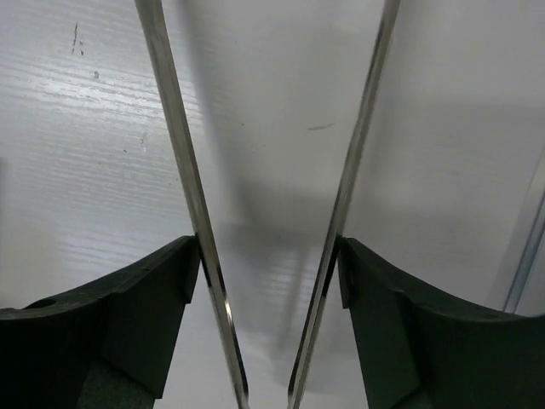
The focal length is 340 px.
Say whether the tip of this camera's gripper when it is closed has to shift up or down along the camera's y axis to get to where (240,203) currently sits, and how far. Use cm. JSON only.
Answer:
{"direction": "up", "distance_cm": 1.8}

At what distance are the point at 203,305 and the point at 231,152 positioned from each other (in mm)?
85

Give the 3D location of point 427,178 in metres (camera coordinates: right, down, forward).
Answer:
(0.073, -0.012, 0.166)

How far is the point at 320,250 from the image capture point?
175 mm

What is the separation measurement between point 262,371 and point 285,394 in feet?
0.070

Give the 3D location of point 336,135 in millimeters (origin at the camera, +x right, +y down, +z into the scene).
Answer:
(27, -32, 162)

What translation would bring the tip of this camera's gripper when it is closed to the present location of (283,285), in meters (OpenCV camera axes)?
(0.008, 0.025, 0.031)

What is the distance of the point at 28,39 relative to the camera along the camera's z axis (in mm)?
153

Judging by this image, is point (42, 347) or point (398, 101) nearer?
point (42, 347)

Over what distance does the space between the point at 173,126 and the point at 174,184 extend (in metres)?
0.028

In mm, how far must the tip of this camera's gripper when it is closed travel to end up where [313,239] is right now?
34

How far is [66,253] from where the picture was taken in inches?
6.96

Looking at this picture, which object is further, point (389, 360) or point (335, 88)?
point (335, 88)

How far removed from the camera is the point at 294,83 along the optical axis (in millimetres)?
157

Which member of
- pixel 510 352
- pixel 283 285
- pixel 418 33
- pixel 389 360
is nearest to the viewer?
pixel 510 352

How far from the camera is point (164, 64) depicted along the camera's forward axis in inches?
6.09

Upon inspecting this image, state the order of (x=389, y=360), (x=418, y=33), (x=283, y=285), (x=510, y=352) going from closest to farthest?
(x=510, y=352) → (x=389, y=360) → (x=418, y=33) → (x=283, y=285)

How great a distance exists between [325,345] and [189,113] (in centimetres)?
14.4

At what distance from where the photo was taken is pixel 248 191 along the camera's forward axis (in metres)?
0.168

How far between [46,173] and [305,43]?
0.469ft

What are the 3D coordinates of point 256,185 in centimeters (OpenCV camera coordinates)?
(-1.2, -0.8, 16.8)

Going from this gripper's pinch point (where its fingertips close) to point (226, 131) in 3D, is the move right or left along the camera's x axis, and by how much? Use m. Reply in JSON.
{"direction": "left", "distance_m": 0.020}

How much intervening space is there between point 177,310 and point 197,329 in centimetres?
6.3

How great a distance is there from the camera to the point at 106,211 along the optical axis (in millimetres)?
171

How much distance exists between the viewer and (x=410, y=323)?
0.073 meters

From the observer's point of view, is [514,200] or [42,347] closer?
[42,347]

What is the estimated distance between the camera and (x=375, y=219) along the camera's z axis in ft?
0.562
